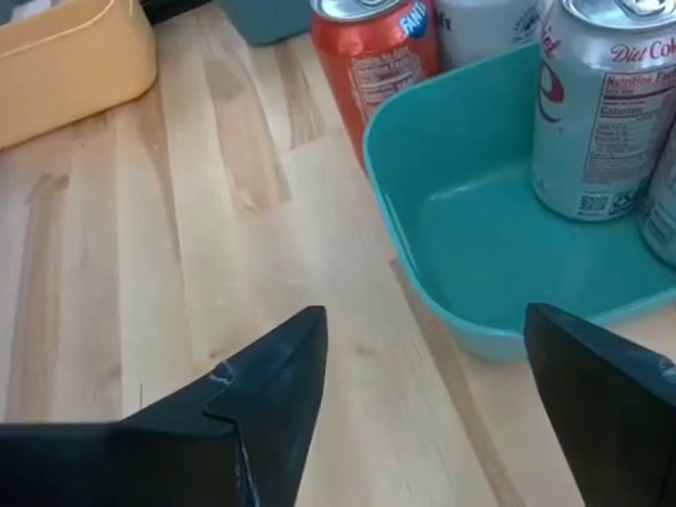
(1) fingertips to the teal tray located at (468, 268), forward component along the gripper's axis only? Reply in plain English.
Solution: The forward distance from the fingertips along the tool axis to the teal tray located at (468, 268) is 15 centimeters.
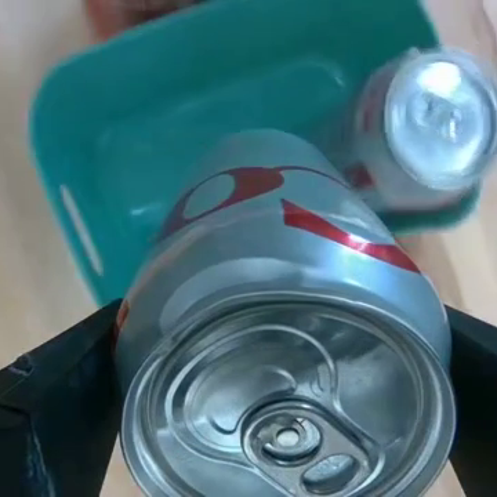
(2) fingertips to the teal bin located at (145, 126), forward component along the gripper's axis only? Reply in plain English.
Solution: The forward distance from the fingertips along the tool axis to the teal bin located at (145, 126) is 19 centimeters.
